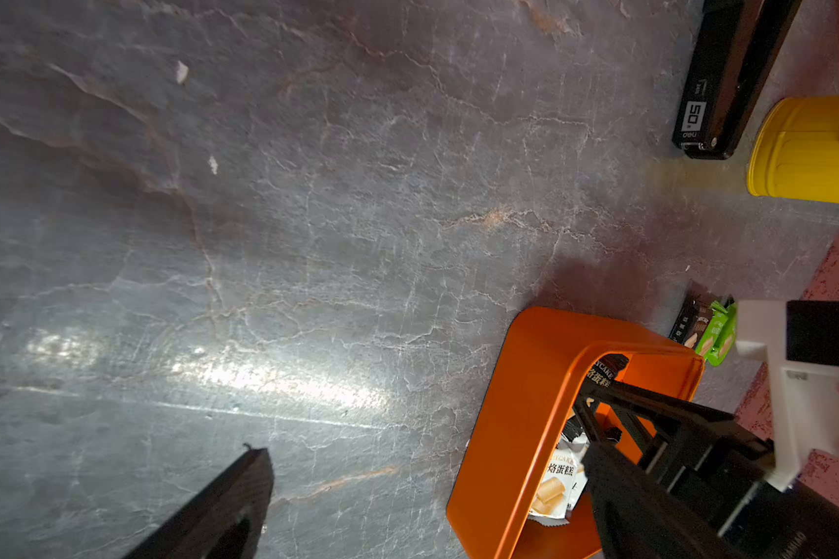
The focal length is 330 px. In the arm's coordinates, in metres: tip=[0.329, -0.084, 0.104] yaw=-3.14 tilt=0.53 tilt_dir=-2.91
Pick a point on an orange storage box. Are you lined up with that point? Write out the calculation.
Orange storage box: at (556, 342)
Spot straight below the gripper: (340, 323)
Error right in the picture ≈ 0.123 m
Error up in the picture ≈ -0.028 m
Picture right, in the arm's axes = (cos(yaw), sin(yaw)) = (cos(-3.14), sin(-3.14)) = (-1.000, -0.002)
Picture up, in the arm's axes = (-sin(yaw), cos(yaw)) = (0.002, -1.000)
Move = error right × picture right + error up × picture up = 0.123 × (-1.000, -0.002) + (-0.028) × (0.002, -1.000) = (-0.123, 0.028) m
New position = tip + move = (0.329, -0.084) + (-0.123, 0.028) = (0.206, -0.056) m
Distance to move = √((-0.123)² + 0.028²) = 0.126 m
Lined up (within 0.02 m)? 0.126 ≥ 0.02, so no
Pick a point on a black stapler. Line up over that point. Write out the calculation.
Black stapler: at (749, 13)
Spot straight below the gripper: (340, 323)
Error right in the picture ≈ 0.281 m
Error up in the picture ≈ 0.160 m
Picture right, in the arm's axes = (cos(yaw), sin(yaw)) = (cos(-3.14), sin(-3.14)) = (-1.000, -0.002)
Picture up, in the arm's axes = (-sin(yaw), cos(yaw)) = (0.002, -1.000)
Move = error right × picture right + error up × picture up = 0.281 × (-1.000, -0.002) + 0.160 × (0.002, -1.000) = (-0.281, -0.161) m
New position = tip + move = (0.329, -0.084) + (-0.281, -0.161) = (0.048, -0.245) m
Distance to move = √((-0.281)² + (-0.161)²) = 0.324 m
Lined up already (within 0.02 m)? 0.324 ≥ 0.02, so no
